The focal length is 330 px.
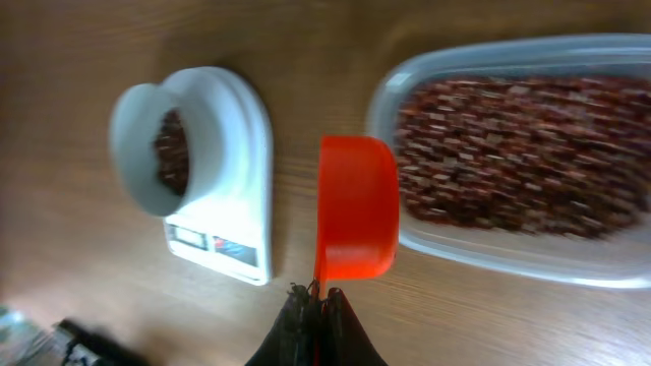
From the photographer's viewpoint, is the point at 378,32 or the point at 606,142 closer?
the point at 606,142

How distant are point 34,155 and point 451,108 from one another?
2.424ft

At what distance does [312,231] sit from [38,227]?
64.6 cm

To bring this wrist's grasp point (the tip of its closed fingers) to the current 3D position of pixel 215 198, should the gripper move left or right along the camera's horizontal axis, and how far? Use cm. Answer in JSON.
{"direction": "left", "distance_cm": 10.9}

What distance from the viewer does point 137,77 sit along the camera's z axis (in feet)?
1.390

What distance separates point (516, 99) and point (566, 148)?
0.131 ft

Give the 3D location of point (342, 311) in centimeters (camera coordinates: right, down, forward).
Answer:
(0.4, 2.9, 7.5)

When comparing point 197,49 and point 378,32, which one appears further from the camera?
point 197,49

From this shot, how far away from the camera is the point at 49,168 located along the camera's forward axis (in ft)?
1.922

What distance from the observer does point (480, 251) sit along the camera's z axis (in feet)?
0.603

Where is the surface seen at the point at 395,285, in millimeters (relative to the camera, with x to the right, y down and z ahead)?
(64, 90, 290)

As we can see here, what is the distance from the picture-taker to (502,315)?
250 mm

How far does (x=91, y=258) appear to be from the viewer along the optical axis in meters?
0.560

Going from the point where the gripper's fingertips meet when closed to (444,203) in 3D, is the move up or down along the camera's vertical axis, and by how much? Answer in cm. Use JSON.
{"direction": "up", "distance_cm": 2.1}

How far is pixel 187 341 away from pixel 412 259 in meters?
0.357

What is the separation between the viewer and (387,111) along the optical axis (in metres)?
0.200

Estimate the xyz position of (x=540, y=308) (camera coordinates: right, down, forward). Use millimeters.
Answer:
(158, 91, 237)

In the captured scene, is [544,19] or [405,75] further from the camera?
[544,19]

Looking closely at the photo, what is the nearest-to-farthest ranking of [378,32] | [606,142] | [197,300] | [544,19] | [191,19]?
[606,142]
[544,19]
[378,32]
[191,19]
[197,300]

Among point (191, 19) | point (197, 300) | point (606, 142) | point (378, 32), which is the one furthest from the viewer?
point (197, 300)

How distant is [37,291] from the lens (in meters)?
0.704

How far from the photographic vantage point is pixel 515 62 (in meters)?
0.164

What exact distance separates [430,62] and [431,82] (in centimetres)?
2.0

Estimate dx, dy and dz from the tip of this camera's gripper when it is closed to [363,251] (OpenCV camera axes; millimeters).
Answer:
(12, -14, 4)

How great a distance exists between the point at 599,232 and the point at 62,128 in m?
0.696

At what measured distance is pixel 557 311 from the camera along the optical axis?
9.13 inches

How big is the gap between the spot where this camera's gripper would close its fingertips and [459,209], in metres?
0.145
